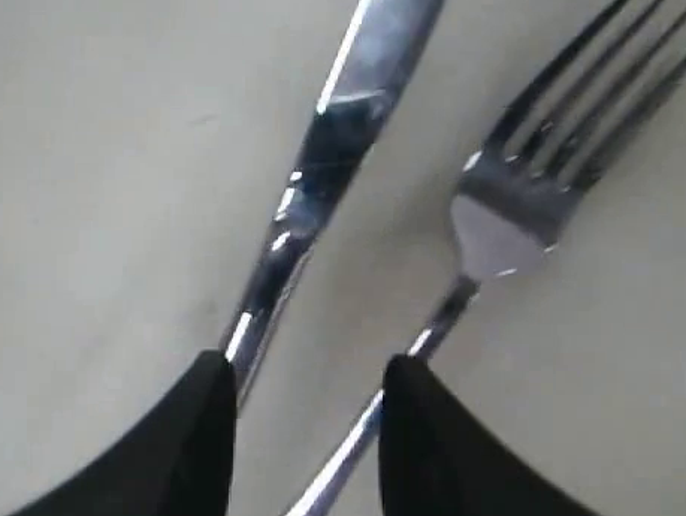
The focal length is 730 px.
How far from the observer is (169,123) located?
0.550 feet

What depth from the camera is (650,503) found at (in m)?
0.181

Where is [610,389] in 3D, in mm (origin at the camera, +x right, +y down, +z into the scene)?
(61, 30, 176)

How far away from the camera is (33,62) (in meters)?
0.166

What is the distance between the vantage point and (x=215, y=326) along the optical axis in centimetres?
17.6

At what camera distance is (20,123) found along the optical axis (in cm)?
16.9

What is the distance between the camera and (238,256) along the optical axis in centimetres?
17.3

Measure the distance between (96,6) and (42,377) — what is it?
90mm

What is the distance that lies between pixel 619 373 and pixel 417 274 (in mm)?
51

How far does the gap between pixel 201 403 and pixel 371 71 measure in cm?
9.5

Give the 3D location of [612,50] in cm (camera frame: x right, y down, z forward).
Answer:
(5.8, -4.5, 16.2)

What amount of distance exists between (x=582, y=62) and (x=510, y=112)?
0.060 ft

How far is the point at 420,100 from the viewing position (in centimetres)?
16.5

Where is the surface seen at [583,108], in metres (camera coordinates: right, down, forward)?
(0.052, -0.033, 0.165)

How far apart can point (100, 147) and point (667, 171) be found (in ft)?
0.418

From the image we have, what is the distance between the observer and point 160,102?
0.167 meters

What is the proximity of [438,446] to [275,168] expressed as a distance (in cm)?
9.4

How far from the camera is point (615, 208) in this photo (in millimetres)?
169
